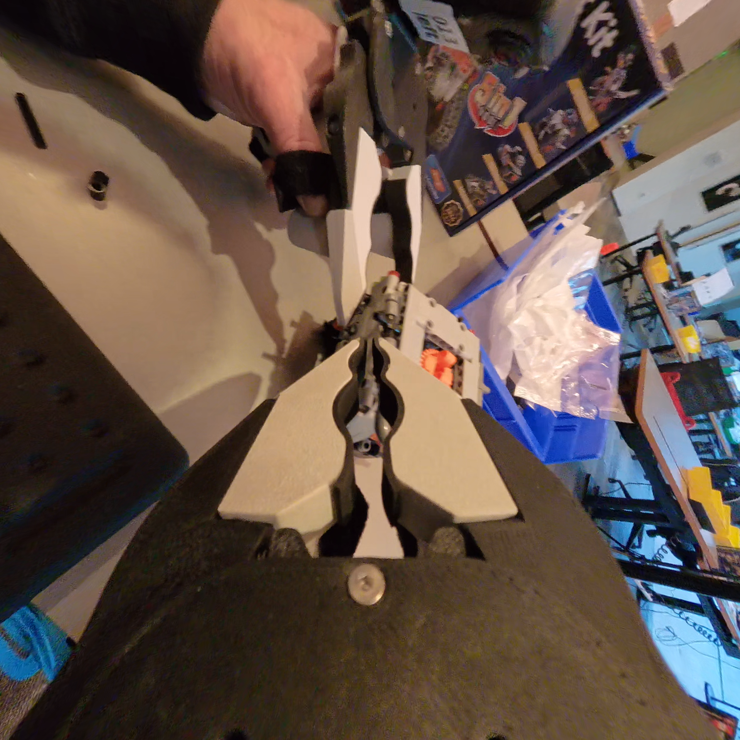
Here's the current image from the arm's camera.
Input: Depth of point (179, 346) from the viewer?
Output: 20.1cm
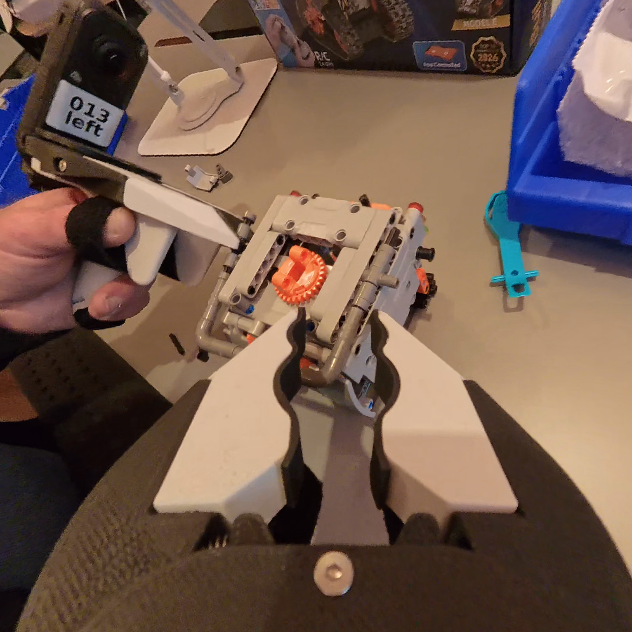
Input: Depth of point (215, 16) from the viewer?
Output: 68.1cm
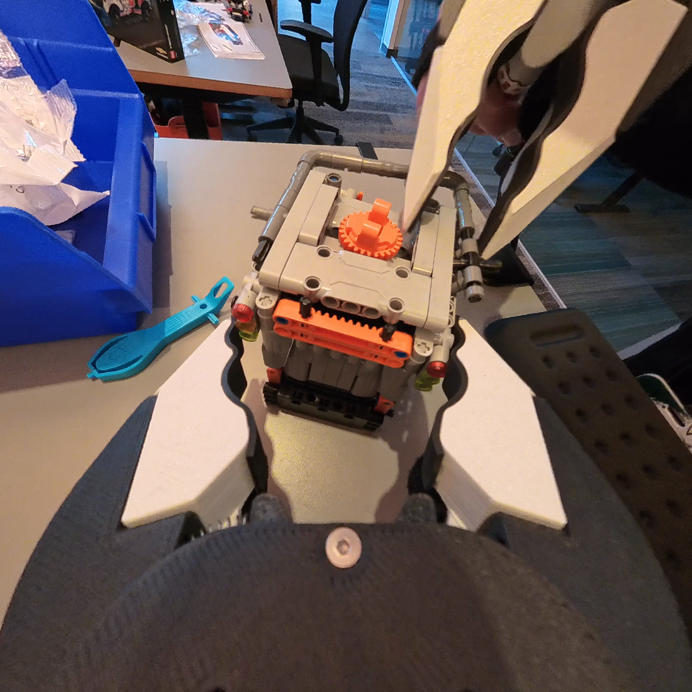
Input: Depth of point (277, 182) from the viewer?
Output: 29.5cm
